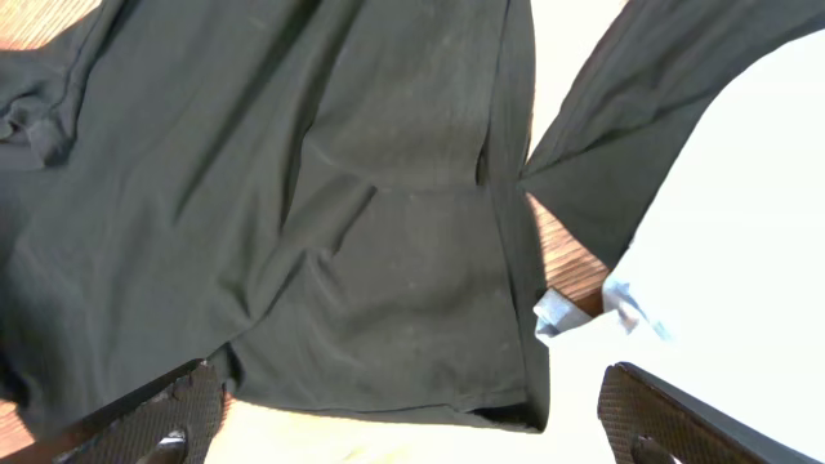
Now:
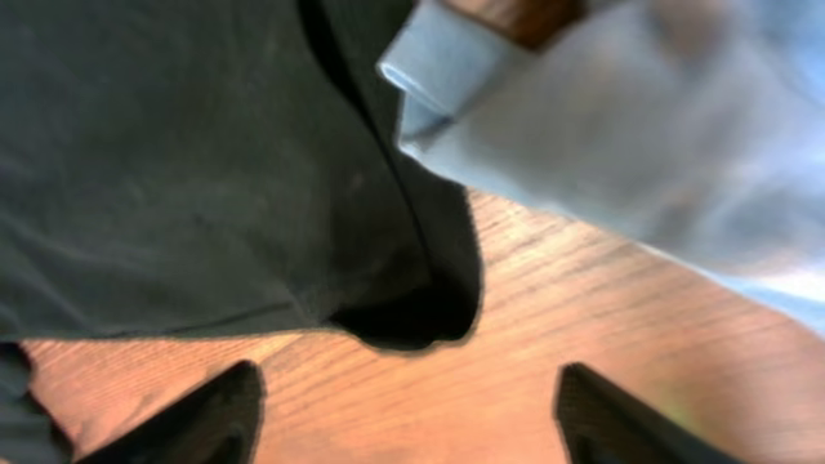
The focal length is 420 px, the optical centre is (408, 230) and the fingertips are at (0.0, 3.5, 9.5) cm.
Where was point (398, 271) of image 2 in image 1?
[512, 392]
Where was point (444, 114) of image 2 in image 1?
[556, 328]
